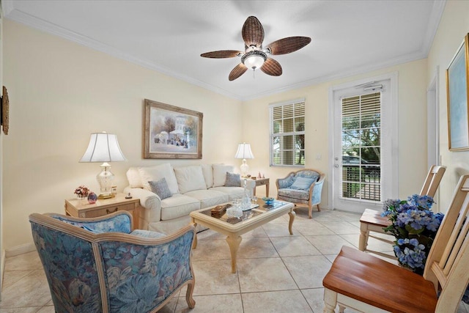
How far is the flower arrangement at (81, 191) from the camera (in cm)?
221.7
